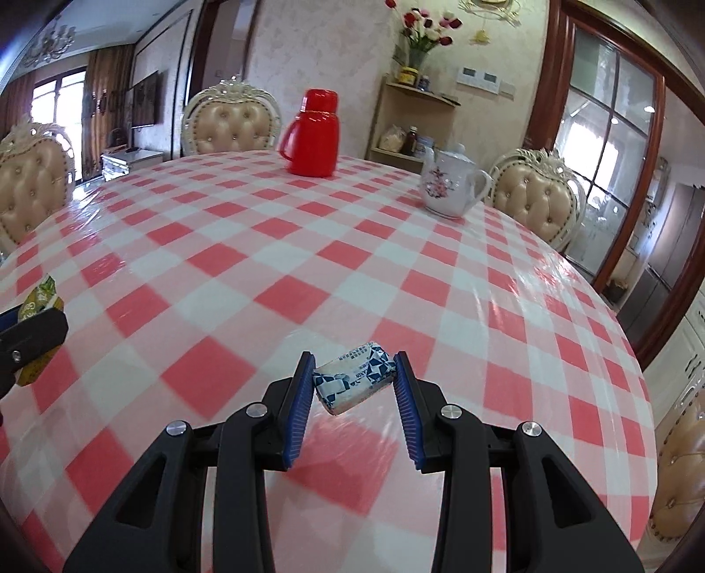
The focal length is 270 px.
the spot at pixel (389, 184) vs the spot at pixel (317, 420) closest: the spot at pixel (317, 420)
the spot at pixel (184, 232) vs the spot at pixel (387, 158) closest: the spot at pixel (184, 232)
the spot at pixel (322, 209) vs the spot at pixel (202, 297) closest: the spot at pixel (202, 297)
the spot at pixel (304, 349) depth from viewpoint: 8.1 inches
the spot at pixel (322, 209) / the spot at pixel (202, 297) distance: 11.3 inches
